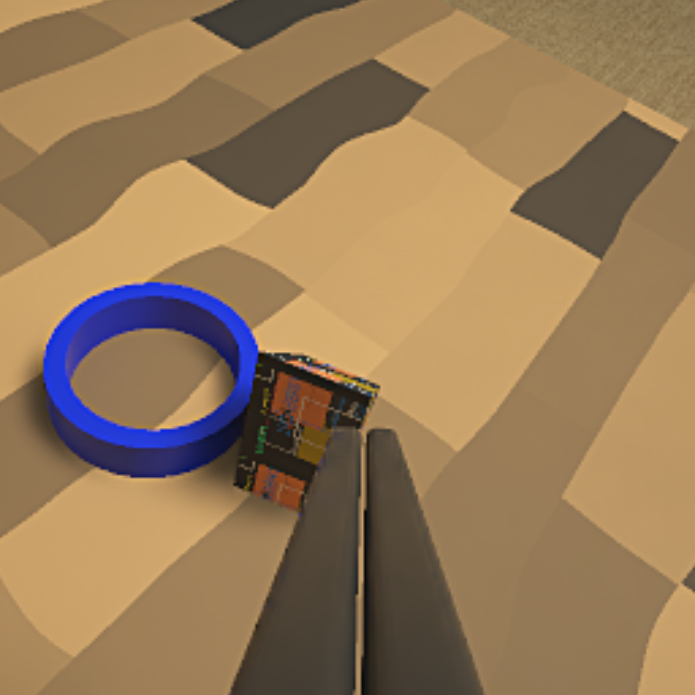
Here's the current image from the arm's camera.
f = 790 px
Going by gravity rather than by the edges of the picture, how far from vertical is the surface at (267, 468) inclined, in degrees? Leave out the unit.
0
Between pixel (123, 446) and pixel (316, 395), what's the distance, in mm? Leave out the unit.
92
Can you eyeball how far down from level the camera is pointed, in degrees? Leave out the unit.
49
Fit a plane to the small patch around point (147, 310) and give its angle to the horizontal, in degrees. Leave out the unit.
89
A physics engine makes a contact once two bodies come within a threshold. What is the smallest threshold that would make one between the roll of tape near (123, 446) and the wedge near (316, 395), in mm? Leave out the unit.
8
